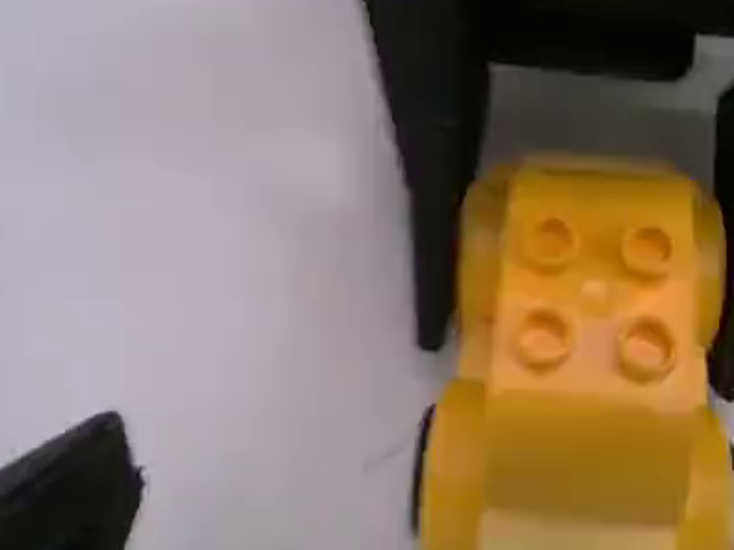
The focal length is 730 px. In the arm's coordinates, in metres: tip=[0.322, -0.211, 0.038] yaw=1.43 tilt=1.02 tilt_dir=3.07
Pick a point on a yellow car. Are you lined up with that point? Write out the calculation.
Yellow car: at (599, 376)
Spot straight below the gripper: (494, 496)
Gap right in the picture ≈ 0.019 m
Gap up in the picture ≈ 0.017 m
Picture right, in the arm's axes = (cos(yaw), sin(yaw)) = (cos(1.43), sin(1.43)) = (0.140, 0.990)
Picture up, in the arm's axes = (-sin(yaw), cos(yaw)) = (-0.990, 0.140)
Move = gap right · picture right + gap up · picture up = 0.019 · (0.140, 0.990) + 0.017 · (-0.990, 0.140) = (-0.014, 0.021) m
Goal = tip + move = (0.322, -0.211) + (-0.014, 0.021) = (0.308, -0.190) m
Distance to move = √((-0.014)² + 0.021²) = 0.025 m
Lined up (within 0.02 m)? 0.025 ≥ 0.02, so no
